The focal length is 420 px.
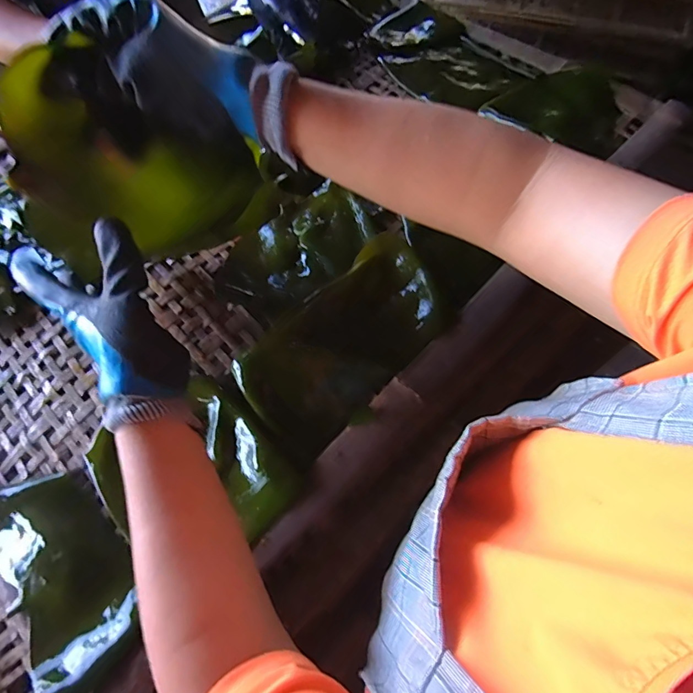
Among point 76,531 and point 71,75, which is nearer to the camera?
point 71,75

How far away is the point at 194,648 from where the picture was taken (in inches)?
9.78

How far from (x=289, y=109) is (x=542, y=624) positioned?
32.5 cm

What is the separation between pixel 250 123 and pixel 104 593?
41.8cm

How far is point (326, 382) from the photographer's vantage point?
43.5cm

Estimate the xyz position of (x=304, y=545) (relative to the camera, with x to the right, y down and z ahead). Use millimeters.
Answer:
(-44, 212, 450)

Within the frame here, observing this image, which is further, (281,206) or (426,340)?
(281,206)

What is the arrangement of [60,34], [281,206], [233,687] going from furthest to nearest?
[281,206] > [60,34] > [233,687]

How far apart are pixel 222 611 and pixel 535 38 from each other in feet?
5.709

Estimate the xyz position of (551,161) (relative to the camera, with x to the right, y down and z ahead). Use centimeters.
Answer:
(13.0, -11.8, 26.9)

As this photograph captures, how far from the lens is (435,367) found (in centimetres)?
46.6

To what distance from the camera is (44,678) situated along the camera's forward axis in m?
0.354

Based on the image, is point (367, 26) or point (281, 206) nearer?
point (281, 206)

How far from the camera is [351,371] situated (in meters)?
0.446

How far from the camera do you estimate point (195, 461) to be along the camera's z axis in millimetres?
314

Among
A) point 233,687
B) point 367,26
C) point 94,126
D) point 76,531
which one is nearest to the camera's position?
point 233,687

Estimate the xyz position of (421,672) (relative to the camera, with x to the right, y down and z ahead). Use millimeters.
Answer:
(37, 160, 209)

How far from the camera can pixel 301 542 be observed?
45.3 centimetres

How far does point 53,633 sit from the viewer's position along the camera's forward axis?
0.374 meters

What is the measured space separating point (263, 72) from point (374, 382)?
0.960 feet

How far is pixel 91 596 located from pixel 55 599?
3.4 centimetres

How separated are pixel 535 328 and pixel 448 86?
409mm

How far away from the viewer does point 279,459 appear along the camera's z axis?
413mm
